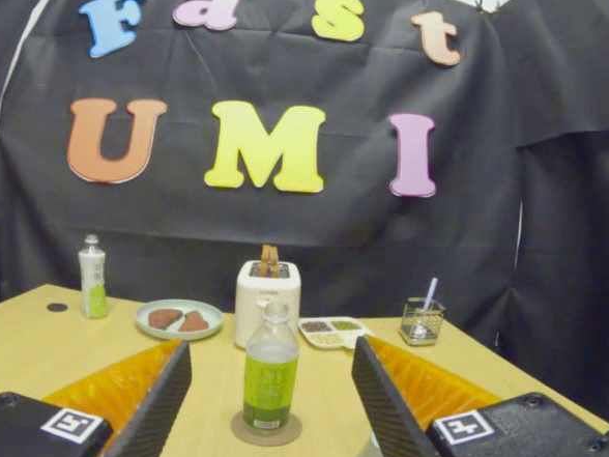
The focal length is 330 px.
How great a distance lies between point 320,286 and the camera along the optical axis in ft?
3.003

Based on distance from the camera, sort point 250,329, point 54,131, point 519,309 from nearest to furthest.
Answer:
point 250,329 < point 54,131 < point 519,309

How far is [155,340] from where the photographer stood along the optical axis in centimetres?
56.2

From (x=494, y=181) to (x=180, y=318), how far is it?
40.65 inches

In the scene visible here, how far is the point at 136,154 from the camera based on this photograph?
801 millimetres

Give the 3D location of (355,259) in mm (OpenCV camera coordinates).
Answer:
(144, 100, 929)

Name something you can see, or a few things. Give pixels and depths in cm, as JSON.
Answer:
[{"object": "coaster", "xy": [264, 430], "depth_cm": 33.4}, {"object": "bottle", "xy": [269, 371], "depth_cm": 32.2}]

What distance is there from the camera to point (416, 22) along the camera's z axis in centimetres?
89.3

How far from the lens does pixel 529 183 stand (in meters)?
0.949

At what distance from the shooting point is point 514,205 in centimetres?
98.5

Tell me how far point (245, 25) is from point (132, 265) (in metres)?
0.874

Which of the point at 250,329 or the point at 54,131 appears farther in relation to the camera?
the point at 54,131

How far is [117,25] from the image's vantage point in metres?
0.734

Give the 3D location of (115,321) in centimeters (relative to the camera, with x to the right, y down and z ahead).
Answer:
(-39.9, 23.7, 60.7)

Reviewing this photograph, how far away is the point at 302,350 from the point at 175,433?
1.124ft

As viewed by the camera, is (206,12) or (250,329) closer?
(250,329)

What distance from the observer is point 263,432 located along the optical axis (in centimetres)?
33.3

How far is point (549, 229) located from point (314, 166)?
2.634 feet
